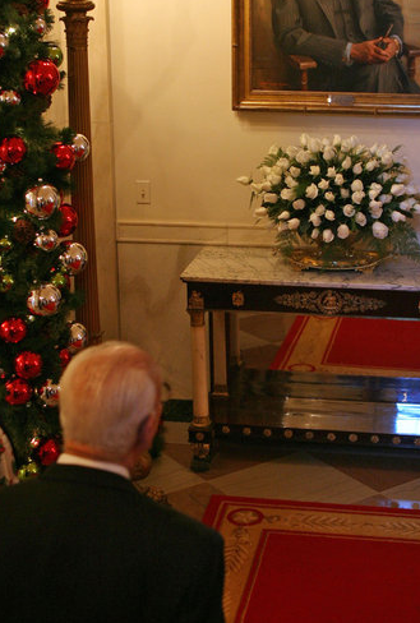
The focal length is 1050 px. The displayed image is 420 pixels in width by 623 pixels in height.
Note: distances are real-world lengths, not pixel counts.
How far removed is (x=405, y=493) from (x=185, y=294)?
183 centimetres

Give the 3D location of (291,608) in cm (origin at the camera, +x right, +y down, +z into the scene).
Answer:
(34, 122, 433)

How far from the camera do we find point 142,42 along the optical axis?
6.00 metres

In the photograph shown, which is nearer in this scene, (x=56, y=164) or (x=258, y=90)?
(x=56, y=164)

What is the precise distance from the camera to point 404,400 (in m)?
5.88

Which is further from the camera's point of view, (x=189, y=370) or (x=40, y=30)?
(x=189, y=370)

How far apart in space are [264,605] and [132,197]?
2.76 metres

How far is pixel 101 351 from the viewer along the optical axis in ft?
6.95

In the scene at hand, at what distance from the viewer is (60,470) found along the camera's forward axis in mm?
2048

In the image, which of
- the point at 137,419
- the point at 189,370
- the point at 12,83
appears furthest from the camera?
the point at 189,370

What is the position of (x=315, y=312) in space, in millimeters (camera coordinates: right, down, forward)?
(543, 3, 5361)

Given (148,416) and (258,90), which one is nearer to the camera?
(148,416)

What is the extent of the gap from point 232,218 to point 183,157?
46 centimetres

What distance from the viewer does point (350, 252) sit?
5468mm

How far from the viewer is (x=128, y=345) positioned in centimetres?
222

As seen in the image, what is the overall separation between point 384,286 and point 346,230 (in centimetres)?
34

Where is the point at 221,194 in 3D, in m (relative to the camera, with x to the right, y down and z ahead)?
(0.07, -0.68, 6.13)

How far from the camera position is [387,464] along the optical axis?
5.74 meters

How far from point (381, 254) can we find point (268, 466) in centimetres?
130

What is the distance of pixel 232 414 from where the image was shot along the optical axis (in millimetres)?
5846

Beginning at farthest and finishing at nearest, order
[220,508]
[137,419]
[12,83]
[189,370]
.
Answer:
[189,370] > [220,508] > [12,83] > [137,419]

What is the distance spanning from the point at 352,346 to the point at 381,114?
1325 millimetres

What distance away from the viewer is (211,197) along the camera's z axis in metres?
6.15
